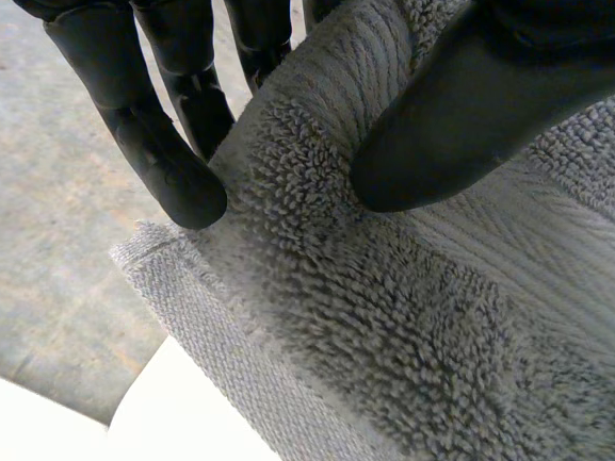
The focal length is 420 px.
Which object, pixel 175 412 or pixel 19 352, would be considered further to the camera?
pixel 19 352

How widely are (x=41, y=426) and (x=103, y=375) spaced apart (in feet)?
0.350

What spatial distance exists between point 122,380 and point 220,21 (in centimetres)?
54.2

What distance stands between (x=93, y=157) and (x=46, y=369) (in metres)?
0.297

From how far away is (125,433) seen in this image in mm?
513

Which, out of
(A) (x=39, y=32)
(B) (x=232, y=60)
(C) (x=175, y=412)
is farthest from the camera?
(B) (x=232, y=60)

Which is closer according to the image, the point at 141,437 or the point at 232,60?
the point at 141,437

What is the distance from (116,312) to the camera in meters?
0.596

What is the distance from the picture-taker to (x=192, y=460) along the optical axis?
1.184 ft

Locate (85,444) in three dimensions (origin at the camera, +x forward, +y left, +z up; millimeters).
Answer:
(515, 273, -265)

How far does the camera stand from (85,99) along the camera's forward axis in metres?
0.552

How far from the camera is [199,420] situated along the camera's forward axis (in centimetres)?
39.4

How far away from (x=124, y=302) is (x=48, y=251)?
0.391 ft

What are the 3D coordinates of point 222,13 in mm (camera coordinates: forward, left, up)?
(607, 124, 317)

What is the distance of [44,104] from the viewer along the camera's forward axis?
535 millimetres

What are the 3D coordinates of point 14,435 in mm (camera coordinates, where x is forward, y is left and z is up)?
(460, 321, -226)

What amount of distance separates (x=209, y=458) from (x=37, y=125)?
0.458 metres

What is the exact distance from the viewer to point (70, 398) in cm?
58.2

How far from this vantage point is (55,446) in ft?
1.578

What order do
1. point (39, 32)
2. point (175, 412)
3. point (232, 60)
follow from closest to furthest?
point (175, 412) < point (39, 32) < point (232, 60)

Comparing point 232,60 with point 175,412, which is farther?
point 232,60

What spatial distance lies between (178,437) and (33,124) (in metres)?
0.423

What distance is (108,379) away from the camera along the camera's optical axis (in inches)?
23.66
